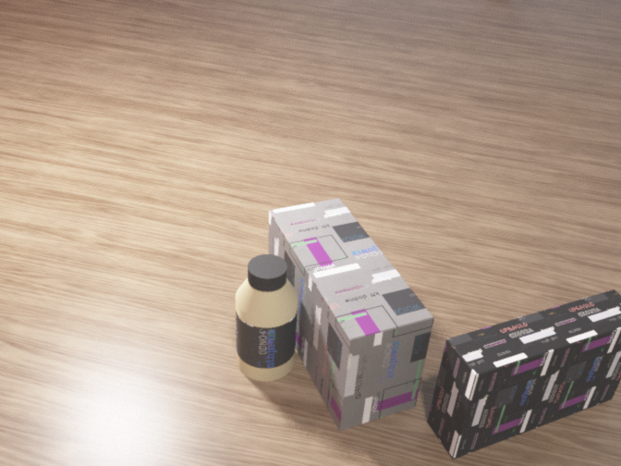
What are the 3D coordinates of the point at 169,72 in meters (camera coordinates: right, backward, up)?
(-0.218, -1.053, 0.248)

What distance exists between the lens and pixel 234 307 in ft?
2.053

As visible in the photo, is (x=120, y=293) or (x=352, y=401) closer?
(x=352, y=401)

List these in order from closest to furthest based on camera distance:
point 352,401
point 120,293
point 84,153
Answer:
point 352,401, point 120,293, point 84,153

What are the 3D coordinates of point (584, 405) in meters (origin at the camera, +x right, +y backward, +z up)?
(0.222, -0.540, -0.140)

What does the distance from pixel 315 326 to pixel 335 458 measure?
0.098 metres

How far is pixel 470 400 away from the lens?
0.463 meters

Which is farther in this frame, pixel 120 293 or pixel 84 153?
pixel 84 153

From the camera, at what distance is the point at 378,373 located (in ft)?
1.622

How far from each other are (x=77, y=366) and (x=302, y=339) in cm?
18.5

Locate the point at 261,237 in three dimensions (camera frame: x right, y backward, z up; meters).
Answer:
(-0.051, -0.717, -0.004)

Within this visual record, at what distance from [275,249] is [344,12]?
2.919 ft

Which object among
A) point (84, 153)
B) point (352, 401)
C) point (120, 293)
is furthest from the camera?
point (84, 153)

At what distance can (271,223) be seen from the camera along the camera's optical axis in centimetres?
58.5

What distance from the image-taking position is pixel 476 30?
1.307 metres

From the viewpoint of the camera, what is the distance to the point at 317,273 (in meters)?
0.517

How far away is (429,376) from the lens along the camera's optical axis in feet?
1.862

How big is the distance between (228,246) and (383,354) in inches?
10.49

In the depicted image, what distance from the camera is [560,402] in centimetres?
52.0

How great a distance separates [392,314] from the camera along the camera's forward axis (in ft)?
1.585

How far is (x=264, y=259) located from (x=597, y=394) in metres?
0.289

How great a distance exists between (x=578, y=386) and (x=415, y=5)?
1079 millimetres
